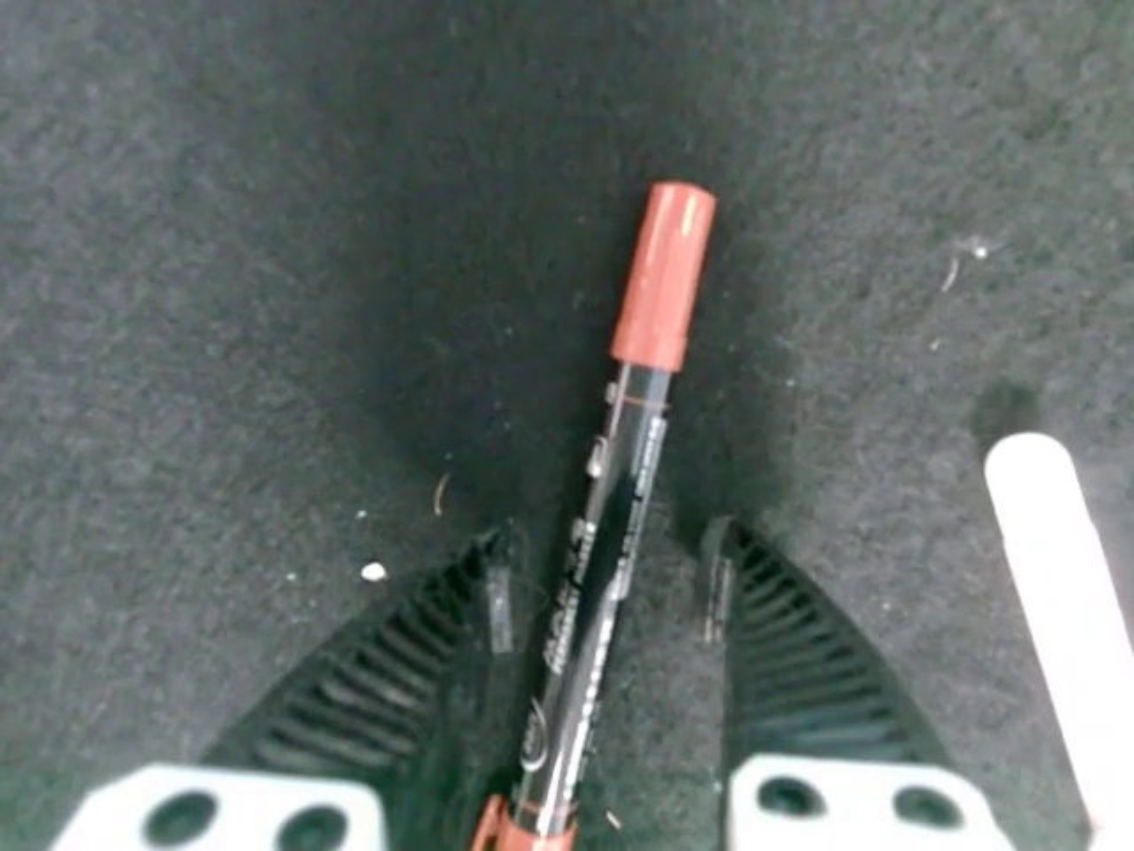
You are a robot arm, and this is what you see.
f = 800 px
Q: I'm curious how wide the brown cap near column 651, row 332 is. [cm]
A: 1.0 centimetres
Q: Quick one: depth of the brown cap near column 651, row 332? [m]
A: 0.128 metres
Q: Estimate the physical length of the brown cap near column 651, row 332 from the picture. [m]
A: 0.029 metres
